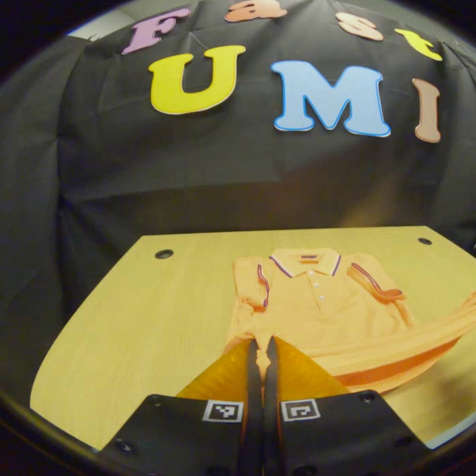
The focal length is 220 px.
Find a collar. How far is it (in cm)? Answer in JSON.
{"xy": [296, 262], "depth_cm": 54.0}
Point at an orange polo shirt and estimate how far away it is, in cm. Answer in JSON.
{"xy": [320, 298], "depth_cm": 42.0}
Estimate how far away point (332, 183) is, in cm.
67.4
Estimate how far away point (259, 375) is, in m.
0.093
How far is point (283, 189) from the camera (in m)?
0.683
